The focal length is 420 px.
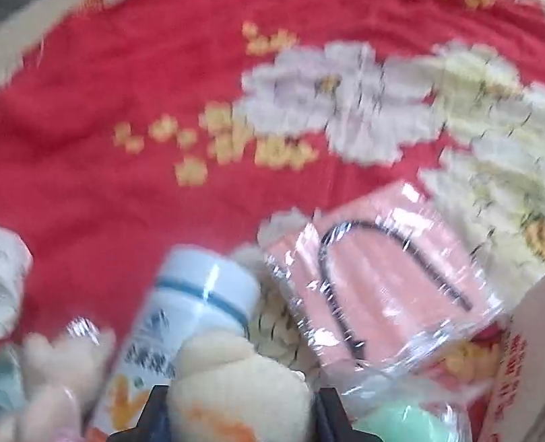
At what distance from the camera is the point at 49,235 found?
0.242 m

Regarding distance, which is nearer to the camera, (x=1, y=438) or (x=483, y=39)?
(x=1, y=438)

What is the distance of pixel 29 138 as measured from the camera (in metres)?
0.314

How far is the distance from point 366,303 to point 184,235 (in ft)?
0.365

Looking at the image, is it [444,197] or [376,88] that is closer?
[444,197]

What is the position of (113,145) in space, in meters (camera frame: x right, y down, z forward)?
(-0.117, -0.059, 0.292)

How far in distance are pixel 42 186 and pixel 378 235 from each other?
0.236 meters

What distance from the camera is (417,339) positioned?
0.170 m

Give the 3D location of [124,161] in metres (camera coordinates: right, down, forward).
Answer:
(-0.102, -0.044, 0.278)

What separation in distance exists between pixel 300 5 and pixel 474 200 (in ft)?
0.990

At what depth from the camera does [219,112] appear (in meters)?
0.309

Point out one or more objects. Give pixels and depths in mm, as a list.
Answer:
- toy [236,422]: 95 mm

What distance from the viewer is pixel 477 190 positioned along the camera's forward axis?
0.244 m

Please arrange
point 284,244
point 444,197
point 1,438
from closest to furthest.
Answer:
point 1,438, point 284,244, point 444,197

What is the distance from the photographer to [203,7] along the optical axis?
17.05 inches

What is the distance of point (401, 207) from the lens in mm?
210

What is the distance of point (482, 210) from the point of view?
23.3 cm

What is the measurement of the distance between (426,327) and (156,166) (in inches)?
7.73
